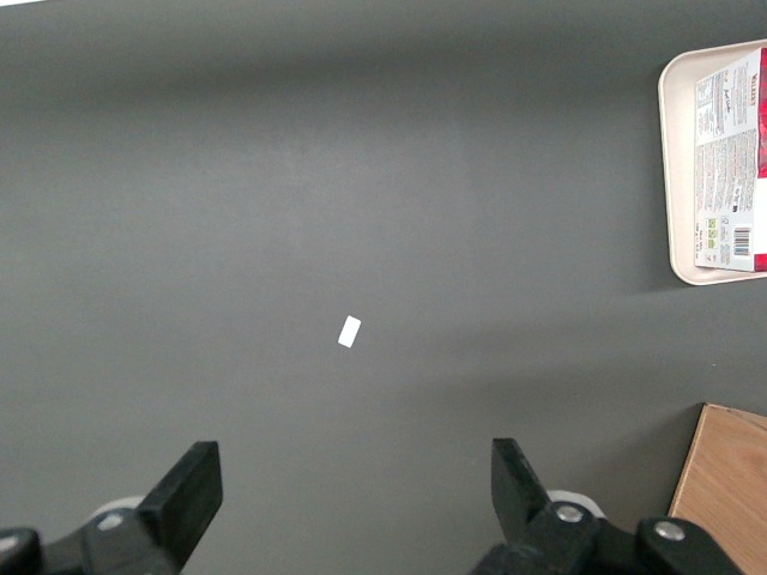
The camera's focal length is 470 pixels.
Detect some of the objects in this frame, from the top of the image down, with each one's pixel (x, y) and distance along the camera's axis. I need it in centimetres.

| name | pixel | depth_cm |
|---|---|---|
| white tray | [677, 80] | 52.1 |
| small white paper piece | [351, 327] | 57.7 |

